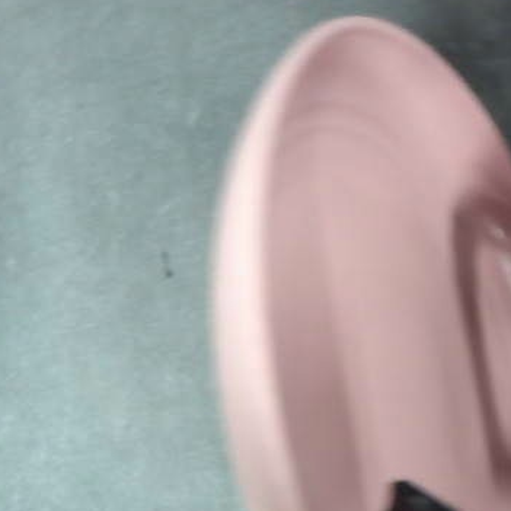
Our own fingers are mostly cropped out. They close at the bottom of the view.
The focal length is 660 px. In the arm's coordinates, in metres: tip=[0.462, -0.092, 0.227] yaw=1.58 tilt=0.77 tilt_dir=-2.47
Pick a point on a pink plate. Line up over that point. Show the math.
Pink plate: pixel (383, 337)
Spot straight below the gripper: (302, 501)
Gap right in the image ≈ 0.012 m
Gap up in the image ≈ 0.053 m
Image right, in the arm's axes = (cos(yaw), sin(yaw)) = (cos(1.58), sin(1.58)) = (-0.009, 1.000)
Image up, in the arm's axes = (-sin(yaw), cos(yaw)) = (-1.000, -0.009)
Move = gap right · image right + gap up · image up = 0.012 · (-0.009, 1.000) + 0.053 · (-1.000, -0.009) = (-0.053, 0.012) m
Goal = tip + move = (0.462, -0.092) + (-0.053, 0.012) = (0.409, -0.080) m
Distance to move = √((-0.053)² + 0.012²) = 0.054 m
Lined up before moving (within 0.02 m)? 0.054 ≥ 0.02, so no
